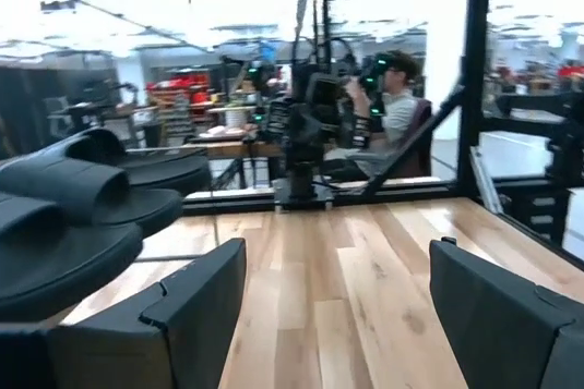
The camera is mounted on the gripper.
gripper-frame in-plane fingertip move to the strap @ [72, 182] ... left: 19.7 centimeters, then down: 2.8 centimeters
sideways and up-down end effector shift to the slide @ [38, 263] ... left: 17.0 centimeters, then down: 5.2 centimeters
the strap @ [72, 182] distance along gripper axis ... 16.3 centimeters
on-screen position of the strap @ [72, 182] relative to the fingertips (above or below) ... above
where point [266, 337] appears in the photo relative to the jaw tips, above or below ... below
